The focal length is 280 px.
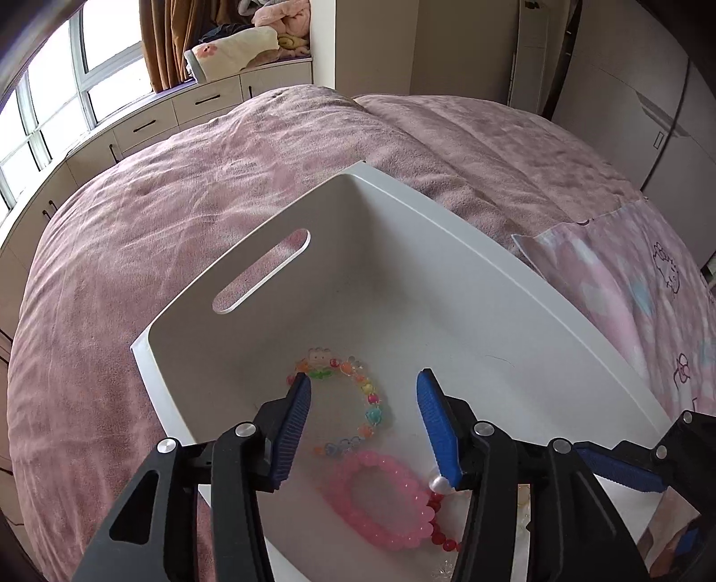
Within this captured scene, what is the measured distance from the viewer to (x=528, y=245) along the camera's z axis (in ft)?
0.734

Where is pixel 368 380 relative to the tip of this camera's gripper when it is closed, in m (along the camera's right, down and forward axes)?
(0.006, 0.018, 0.069)

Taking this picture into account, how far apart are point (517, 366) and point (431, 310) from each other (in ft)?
0.248

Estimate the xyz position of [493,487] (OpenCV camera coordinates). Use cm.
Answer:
(3.3, 4.4, 5.2)

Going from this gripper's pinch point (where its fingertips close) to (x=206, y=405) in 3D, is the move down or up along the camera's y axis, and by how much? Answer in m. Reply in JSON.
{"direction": "down", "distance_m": 0.020}

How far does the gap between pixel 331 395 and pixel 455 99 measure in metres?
0.885

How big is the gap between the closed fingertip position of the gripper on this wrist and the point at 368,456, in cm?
8.0

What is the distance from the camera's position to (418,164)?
0.863 ft

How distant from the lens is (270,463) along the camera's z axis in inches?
2.60

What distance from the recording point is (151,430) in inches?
6.46

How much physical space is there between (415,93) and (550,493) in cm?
159.2

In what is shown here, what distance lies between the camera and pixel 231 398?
6.82 inches

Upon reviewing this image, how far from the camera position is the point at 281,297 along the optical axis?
19.1cm

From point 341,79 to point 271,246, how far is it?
1.177m

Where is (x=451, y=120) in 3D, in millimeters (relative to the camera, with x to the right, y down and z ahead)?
(212, -444, 511)

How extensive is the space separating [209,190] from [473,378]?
0.377 meters

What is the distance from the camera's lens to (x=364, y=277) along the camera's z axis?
232 millimetres

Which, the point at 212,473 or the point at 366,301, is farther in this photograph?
the point at 366,301

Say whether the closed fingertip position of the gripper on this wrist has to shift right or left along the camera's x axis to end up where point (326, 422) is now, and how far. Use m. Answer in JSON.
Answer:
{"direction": "left", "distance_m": 0.025}

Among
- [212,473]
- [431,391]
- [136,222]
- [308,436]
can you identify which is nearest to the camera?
[212,473]

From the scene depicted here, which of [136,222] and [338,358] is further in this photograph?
[136,222]

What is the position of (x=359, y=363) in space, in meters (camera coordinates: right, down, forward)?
(-0.001, 0.041, 0.206)

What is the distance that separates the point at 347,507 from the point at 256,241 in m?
0.184

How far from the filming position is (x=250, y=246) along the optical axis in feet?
0.484

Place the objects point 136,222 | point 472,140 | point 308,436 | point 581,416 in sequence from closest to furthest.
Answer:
point 581,416 → point 308,436 → point 136,222 → point 472,140

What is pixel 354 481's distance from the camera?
0.164 metres

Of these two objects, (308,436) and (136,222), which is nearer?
(308,436)
